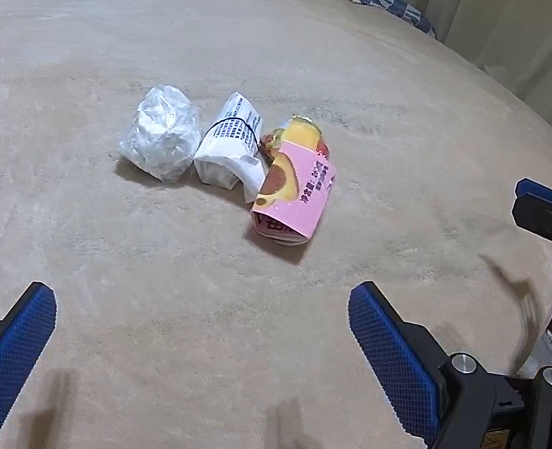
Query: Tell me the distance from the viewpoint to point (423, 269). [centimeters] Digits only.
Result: 26.1
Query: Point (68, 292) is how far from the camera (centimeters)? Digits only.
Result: 15.8
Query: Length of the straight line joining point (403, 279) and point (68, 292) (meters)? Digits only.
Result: 0.213
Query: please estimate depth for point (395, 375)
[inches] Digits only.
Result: 3.4
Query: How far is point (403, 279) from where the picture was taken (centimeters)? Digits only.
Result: 24.9
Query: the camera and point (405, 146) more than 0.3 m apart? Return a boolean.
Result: True
